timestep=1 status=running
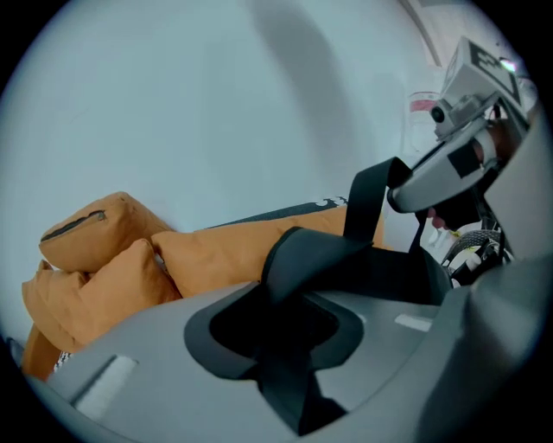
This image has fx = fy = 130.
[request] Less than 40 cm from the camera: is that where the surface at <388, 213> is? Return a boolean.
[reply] False
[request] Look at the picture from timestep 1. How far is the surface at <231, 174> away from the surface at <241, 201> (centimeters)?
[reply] 7.2 cm.
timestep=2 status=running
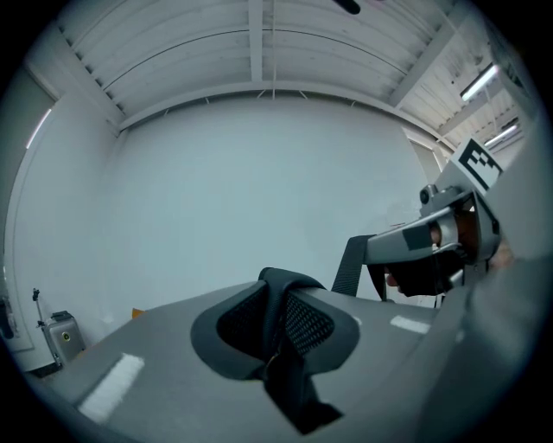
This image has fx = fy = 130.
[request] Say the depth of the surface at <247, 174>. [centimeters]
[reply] 95.9 cm.
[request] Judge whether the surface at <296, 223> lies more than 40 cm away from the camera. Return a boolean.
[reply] True
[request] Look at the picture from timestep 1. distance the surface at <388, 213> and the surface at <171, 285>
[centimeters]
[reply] 93.4 cm.
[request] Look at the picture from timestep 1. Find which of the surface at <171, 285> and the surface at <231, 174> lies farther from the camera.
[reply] The surface at <231, 174>.
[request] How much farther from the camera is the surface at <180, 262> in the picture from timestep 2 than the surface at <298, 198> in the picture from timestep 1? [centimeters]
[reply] 39.0 cm.
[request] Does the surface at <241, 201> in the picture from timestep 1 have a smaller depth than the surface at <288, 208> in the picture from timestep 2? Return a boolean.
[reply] True
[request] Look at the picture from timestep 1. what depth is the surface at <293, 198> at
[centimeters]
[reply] 39.0 cm.
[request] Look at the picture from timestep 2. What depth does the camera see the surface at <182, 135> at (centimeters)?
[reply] 102.1 cm.
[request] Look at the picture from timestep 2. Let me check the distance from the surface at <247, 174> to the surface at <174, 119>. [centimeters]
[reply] 129.0 cm.
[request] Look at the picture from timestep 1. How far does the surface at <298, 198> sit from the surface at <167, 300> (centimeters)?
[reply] 39.0 cm.
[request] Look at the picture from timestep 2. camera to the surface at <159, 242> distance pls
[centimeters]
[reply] 79.8 cm.
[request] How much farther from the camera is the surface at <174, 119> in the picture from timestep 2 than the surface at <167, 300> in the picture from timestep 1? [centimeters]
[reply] 93.2 cm.
